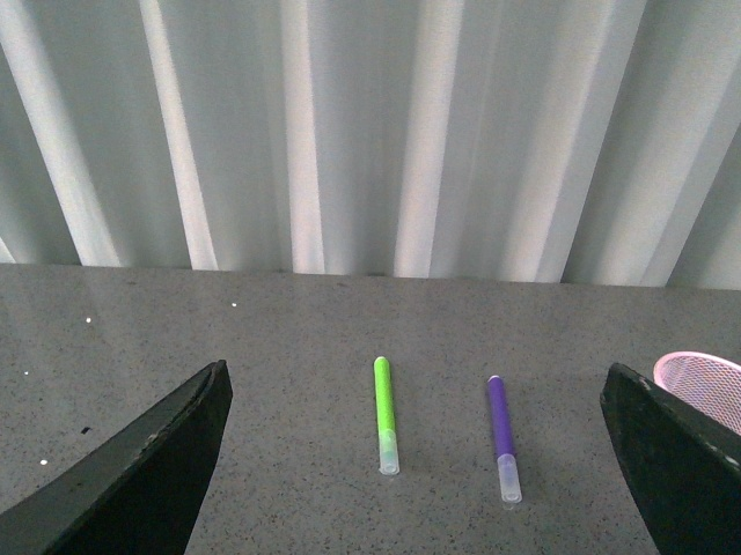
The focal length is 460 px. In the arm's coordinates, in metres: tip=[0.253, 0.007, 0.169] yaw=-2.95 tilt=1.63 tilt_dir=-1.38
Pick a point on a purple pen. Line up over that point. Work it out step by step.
Purple pen: at (500, 416)
Where the gripper would land: below the picture
Gap right in the picture ≈ 0.122 m
Gap up in the picture ≈ 0.253 m
Picture right, in the arm's axes = (cos(yaw), sin(yaw)) = (cos(-2.95), sin(-2.95)) = (-0.982, -0.190)
Picture up, in the arm's axes = (-sin(yaw), cos(yaw)) = (0.190, -0.982)
Move = gap right · picture right + gap up · picture up = 0.122 · (-0.982, -0.190) + 0.253 · (0.190, -0.982) = (-0.072, -0.272) m
New position = tip + move = (0.253, 0.007) + (-0.072, -0.272) = (0.181, -0.265) m
Length of the move = √((-0.072)² + (-0.272)²) = 0.281 m
Lined up already (within 0.02 m)? 0.281 ≥ 0.02, so no
